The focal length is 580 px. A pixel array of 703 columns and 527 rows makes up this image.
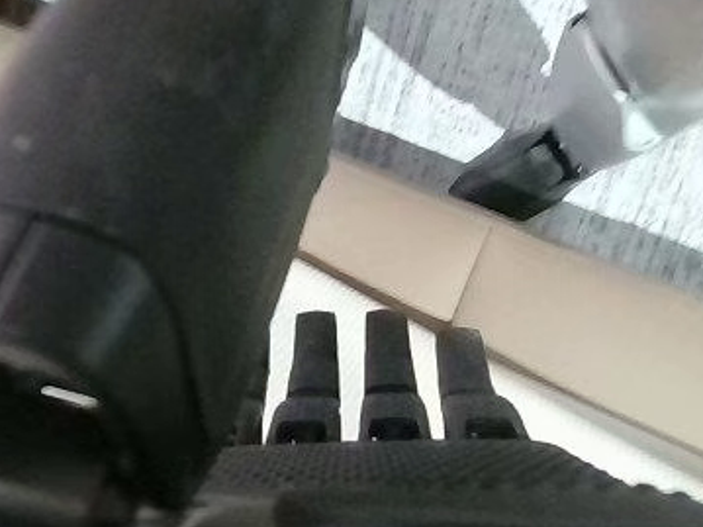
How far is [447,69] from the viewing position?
58.1 centimetres

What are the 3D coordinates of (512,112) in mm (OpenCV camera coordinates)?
(149, -140, 576)

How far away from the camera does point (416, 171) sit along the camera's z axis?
59.7 cm

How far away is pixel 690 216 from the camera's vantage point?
1.777 feet

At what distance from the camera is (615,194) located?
55.0 cm

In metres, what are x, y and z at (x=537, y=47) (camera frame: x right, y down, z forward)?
(0.167, -0.194, 0.563)

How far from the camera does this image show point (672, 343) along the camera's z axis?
0.342 m

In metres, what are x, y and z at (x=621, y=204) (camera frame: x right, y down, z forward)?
(0.238, -0.051, 0.549)

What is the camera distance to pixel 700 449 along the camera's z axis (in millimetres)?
335

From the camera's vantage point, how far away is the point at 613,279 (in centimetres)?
35.5

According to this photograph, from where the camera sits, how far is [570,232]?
0.559m

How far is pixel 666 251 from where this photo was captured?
21.57 inches
